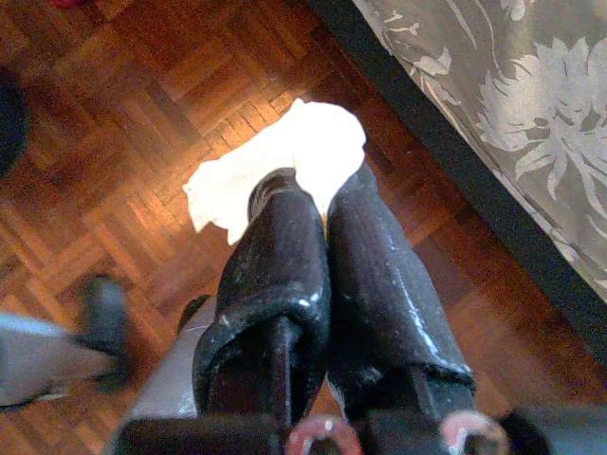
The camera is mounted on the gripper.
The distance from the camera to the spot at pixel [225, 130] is 25.3 inches.
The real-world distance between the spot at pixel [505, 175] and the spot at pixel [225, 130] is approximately 17.0 inches.
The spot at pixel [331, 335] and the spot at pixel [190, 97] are 25.6 inches apart.
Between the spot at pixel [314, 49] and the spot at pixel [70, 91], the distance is 16.4 inches.
